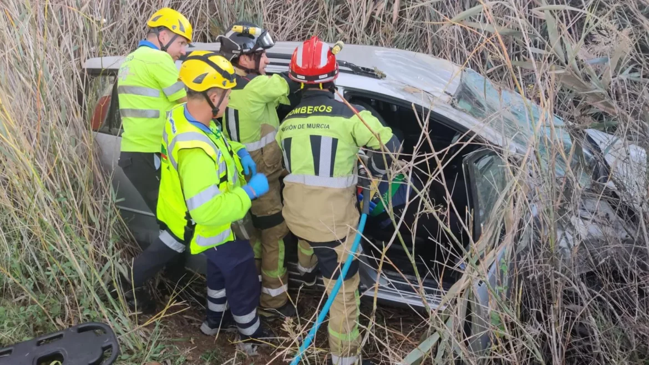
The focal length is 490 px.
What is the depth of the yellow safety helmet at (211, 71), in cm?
241.2
